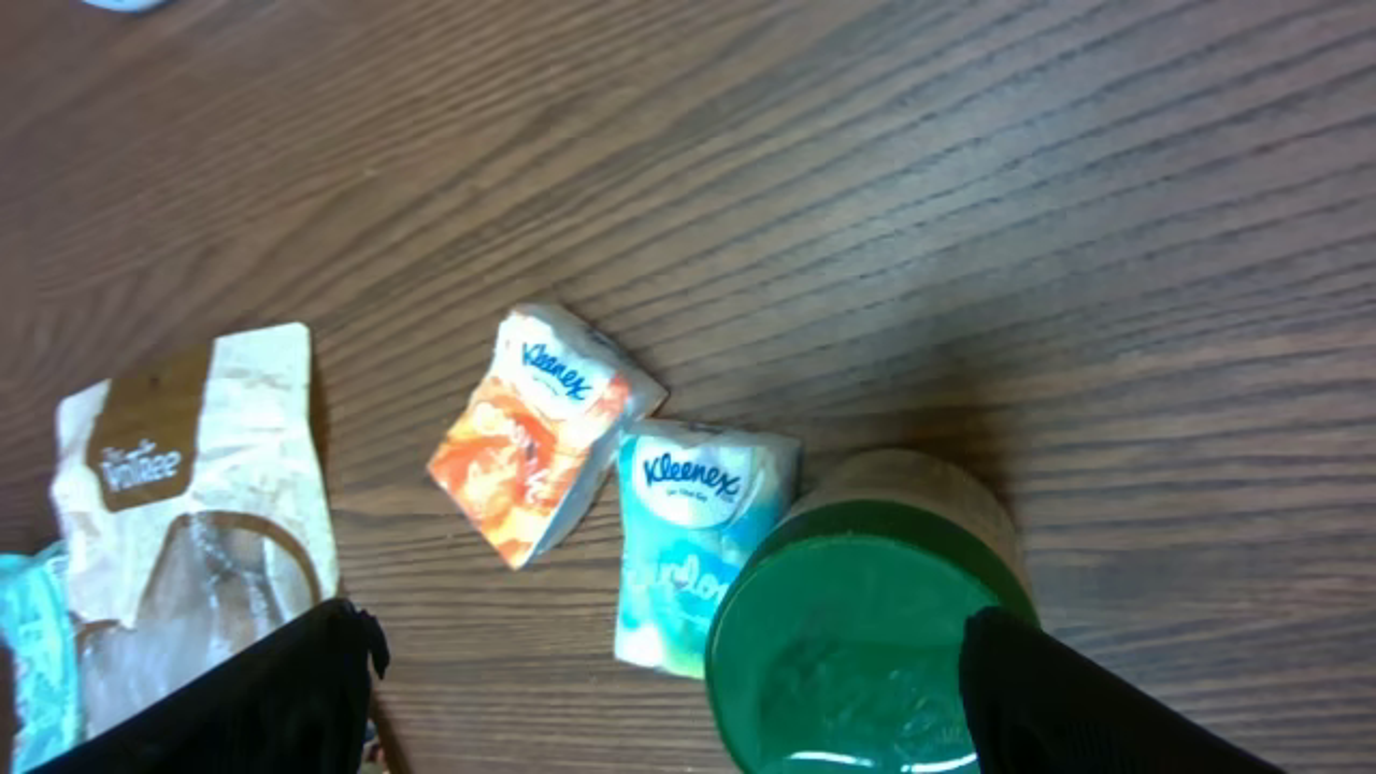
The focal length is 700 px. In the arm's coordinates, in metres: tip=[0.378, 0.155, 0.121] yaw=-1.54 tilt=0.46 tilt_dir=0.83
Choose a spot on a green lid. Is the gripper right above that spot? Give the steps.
Green lid: pixel (856, 592)
Where the gripper would land: (770, 524)
Gap right in the picture: about 0.019 m
Gap up in the picture: about -0.009 m
Picture right, in the arm's axes = (cos(yaw), sin(yaw)) = (cos(-1.54), sin(-1.54)) = (0.031, -1.000)
Picture up, in the arm's axes = (-sin(yaw), cos(yaw)) = (1.000, 0.031)
Move = gap right * picture right + gap up * picture up = 0.019 * (0.031, -1.000) + (-0.009) * (1.000, 0.031) = (-0.008, -0.019) m
Goal = tip + move = (0.378, 0.155) + (-0.008, -0.019) = (0.370, 0.136) m
Distance to move = sqrt((-0.008)^2 + (-0.019)^2) = 0.021 m
Lined up (within 0.02 m)? 0.021 >= 0.02, so no
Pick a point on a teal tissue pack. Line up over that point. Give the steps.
Teal tissue pack: pixel (710, 474)
Where the gripper would land: (770, 524)
Gap right in the picture: about -0.028 m
Gap up in the picture: about -0.002 m
Picture right, in the arm's axes = (cos(yaw), sin(yaw)) = (cos(-1.54), sin(-1.54)) = (0.031, -1.000)
Picture up, in the arm's axes = (-sin(yaw), cos(yaw)) = (1.000, 0.031)
Move = gap right * picture right + gap up * picture up = -0.028 * (0.031, -1.000) + (-0.002) * (1.000, 0.031) = (-0.003, 0.028) m
Goal = tip + move = (0.378, 0.155) + (-0.003, 0.028) = (0.375, 0.183) m
Distance to move = sqrt((-0.003)^2 + 0.028^2) = 0.028 m
Lined up already (within 0.02 m)? 0.028 >= 0.02, so no
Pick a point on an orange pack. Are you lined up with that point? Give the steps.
Orange pack: pixel (527, 448)
Where the gripper would land: (770, 524)
Gap right in the picture: about -0.089 m
Gap up in the picture: about 0.000 m
Picture right, in the arm's axes = (cos(yaw), sin(yaw)) = (cos(-1.54), sin(-1.54)) = (0.031, -1.000)
Picture up, in the arm's axes = (-sin(yaw), cos(yaw)) = (1.000, 0.031)
Move = gap right * picture right + gap up * picture up = -0.089 * (0.031, -1.000) + 0.000 * (1.000, 0.031) = (-0.003, 0.089) m
Goal = tip + move = (0.378, 0.155) + (-0.003, 0.089) = (0.375, 0.244) m
Distance to move = sqrt((-0.003)^2 + 0.089^2) = 0.089 m
Lined up (within 0.02 m)? 0.089 >= 0.02, so no
